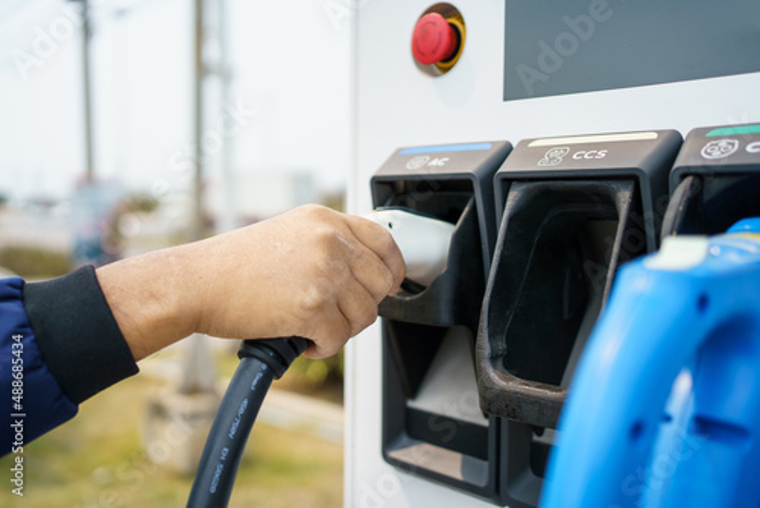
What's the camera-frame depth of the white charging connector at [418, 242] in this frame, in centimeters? 59.0 centimeters
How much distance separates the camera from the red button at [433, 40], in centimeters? 63.1 centimeters
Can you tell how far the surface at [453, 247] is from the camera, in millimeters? 585 millimeters
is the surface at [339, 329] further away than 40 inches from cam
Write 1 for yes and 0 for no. 0
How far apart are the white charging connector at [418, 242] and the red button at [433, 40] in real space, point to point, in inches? 6.4 inches
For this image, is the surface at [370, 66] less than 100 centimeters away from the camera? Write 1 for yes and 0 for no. 1
